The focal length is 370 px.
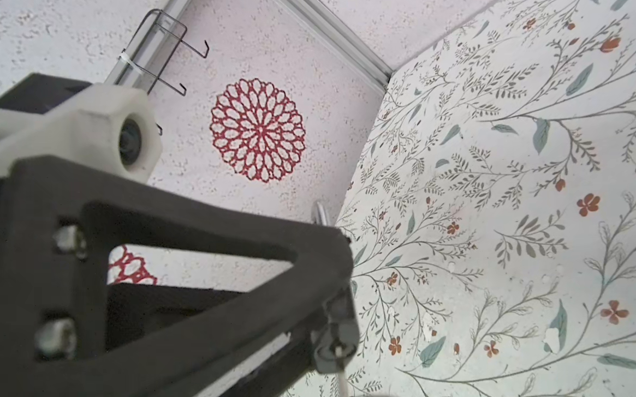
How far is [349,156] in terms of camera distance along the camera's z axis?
734 millimetres

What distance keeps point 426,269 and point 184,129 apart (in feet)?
1.40

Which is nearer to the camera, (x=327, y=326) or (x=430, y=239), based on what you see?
(x=327, y=326)

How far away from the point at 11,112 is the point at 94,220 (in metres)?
0.07

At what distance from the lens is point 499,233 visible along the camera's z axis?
1.030ft

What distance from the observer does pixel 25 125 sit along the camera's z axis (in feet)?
0.42

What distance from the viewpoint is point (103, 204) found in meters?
0.09

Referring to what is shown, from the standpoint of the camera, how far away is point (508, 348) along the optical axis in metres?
0.26

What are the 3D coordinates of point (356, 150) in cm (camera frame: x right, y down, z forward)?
(8.2, -8.9, 74.5)

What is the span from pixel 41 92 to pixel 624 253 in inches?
12.47

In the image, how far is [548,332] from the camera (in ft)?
0.78

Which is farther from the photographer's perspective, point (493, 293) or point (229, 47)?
point (229, 47)

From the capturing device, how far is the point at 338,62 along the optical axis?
2.457 feet

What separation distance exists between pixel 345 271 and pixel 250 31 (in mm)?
654

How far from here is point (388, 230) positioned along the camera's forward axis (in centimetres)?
46.7

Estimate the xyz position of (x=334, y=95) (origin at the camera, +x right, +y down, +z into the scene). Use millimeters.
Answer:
(38, -189, 735)

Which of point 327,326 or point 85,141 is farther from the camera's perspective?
point 85,141
